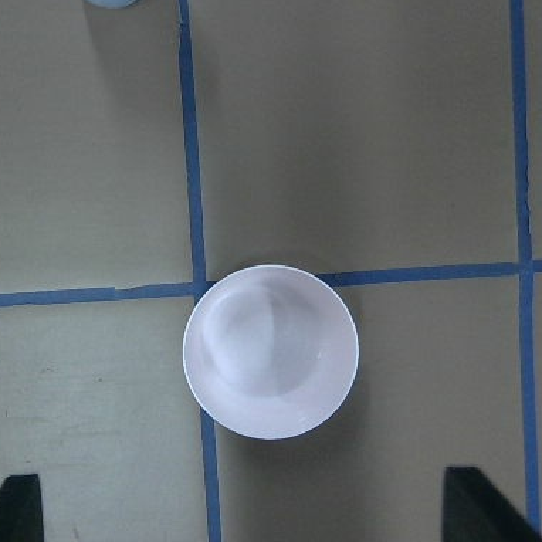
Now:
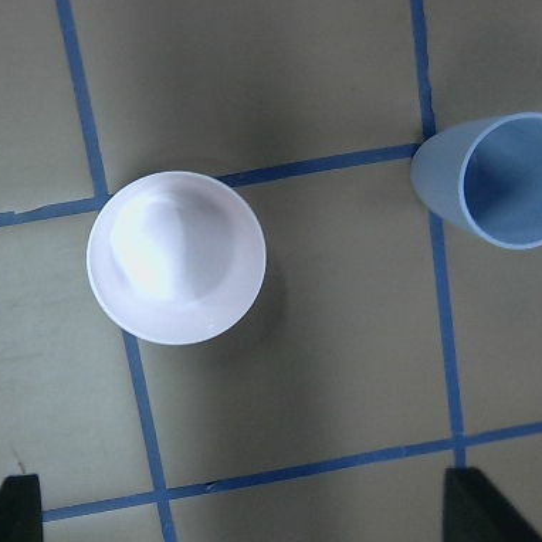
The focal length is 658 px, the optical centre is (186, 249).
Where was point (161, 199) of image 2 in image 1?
[256, 291]
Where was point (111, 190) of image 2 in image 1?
[209, 278]
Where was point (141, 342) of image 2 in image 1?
[219, 432]
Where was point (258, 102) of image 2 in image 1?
[360, 209]
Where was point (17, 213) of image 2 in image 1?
[117, 289]
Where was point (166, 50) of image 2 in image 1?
[277, 152]
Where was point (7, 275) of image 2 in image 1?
[98, 349]
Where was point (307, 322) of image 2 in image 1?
[389, 432]
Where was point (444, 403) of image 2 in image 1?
hidden
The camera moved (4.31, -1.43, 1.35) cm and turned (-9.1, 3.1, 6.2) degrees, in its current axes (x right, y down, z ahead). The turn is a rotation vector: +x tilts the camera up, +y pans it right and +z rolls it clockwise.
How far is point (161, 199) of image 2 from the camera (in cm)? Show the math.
In image 1: (256, 291)
Lens distortion: small
Without the rotation = (256, 291) rotated by (9.1, -3.1, -6.2) degrees = (219, 181)
Shift in x = 219 - 161 = 58 px
Pixels from centre = 219 - 186 = 33 px
Depth = (focal length × move right - pixels from centre × move ahead) / shift = (658 × 4.31 - 33 × 1.35) / 58 = (2835.98 - 44.55) / 58 = 2791.43 / 58 = 48.1 cm
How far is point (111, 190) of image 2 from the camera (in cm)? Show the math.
In image 1: (209, 278)
Lens distortion: small
Without the rotation = (209, 278) rotated by (9.1, -3.1, -6.2) degrees = (171, 173)
Shift in x = 171 - 111 = 60 px
Pixels from centre = 171 - 186 = -15 px
Depth = (focal length × move right - pixels from centre × move ahead) / shift = (658 × 4.31 - (-15) × 1.35) / 60 = (2835.98 - (-20.25)) / 60 = 2856.23 / 60 = 47.6 cm
